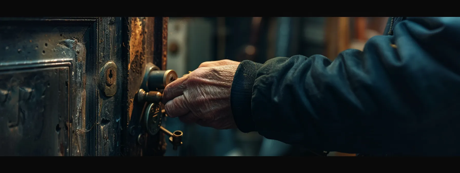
Comparing the jacket cuff seen at (243, 95) with the lock plate seen at (152, 118) by longest dimension, the larger is the jacket cuff.
The lock cylinder seen at (156, 78) has a width of 1.6 in.
A grasp on the door lock seen at (154, 101) requires a jaw opening of about 2.7 in.
Tip to tip, the door lock seen at (154, 101) measures about 5.4 in.
In this image, the depth of the door lock seen at (154, 101) is roughly 23.8 in.
